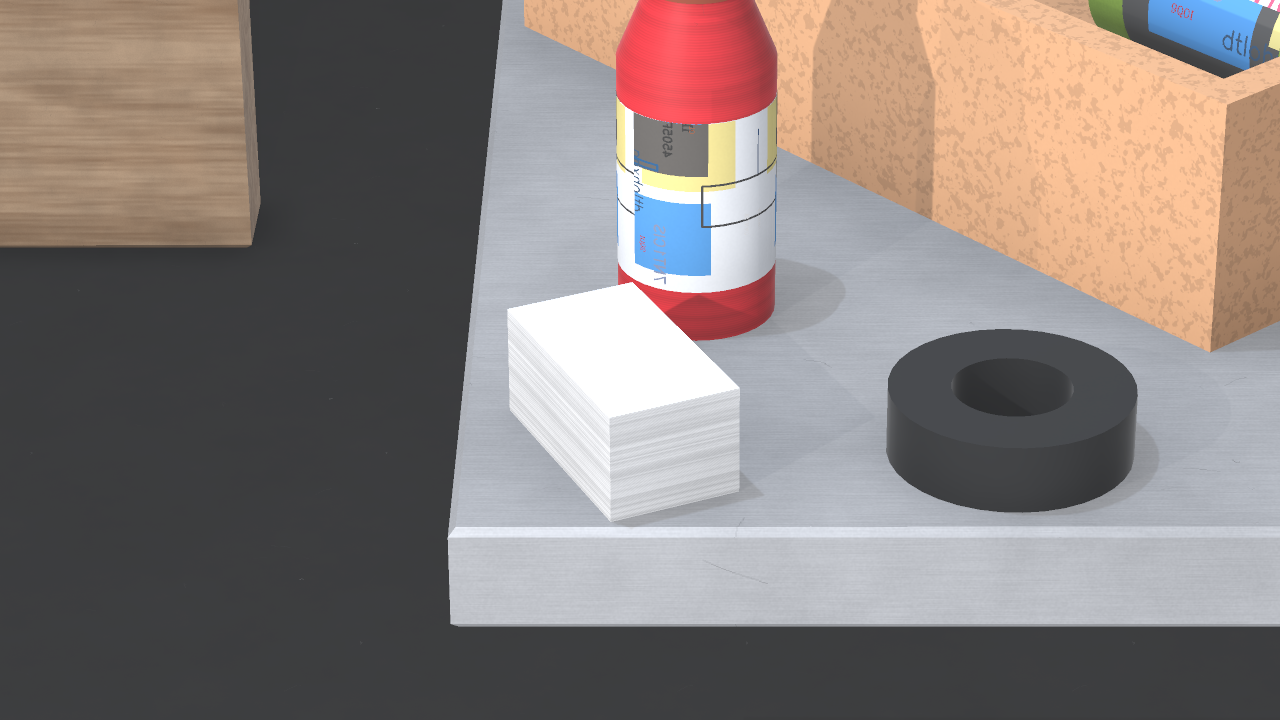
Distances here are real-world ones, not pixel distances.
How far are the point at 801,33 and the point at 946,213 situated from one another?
0.240ft

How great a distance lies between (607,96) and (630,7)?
0.03m

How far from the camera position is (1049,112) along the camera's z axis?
114.1 centimetres

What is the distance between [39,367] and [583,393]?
6.193 ft

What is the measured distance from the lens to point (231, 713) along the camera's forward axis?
2.49m

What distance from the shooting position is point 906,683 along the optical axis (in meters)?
2.51

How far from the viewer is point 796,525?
1040 millimetres

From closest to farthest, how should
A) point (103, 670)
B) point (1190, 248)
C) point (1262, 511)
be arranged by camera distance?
point (1262, 511)
point (1190, 248)
point (103, 670)

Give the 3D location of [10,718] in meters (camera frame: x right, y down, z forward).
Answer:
(-0.385, 0.219, 2.484)

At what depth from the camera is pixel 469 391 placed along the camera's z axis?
1104 mm

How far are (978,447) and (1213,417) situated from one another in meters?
0.08

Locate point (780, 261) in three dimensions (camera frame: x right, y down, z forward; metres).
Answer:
(0.041, -0.028, 1.172)

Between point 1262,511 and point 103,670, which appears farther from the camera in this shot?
point 103,670

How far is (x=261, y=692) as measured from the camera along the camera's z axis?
2508 mm

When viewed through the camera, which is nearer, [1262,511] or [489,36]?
[1262,511]

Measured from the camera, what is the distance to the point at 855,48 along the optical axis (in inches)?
47.14

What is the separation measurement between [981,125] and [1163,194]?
0.232 feet

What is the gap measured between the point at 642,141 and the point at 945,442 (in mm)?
129

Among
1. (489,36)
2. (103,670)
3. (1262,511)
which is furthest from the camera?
(489,36)

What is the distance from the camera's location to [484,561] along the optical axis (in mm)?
1043

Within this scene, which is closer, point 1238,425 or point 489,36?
point 1238,425

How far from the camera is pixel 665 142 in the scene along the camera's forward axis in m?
1.10

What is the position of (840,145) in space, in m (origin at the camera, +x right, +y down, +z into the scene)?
(0.060, -0.064, 1.217)
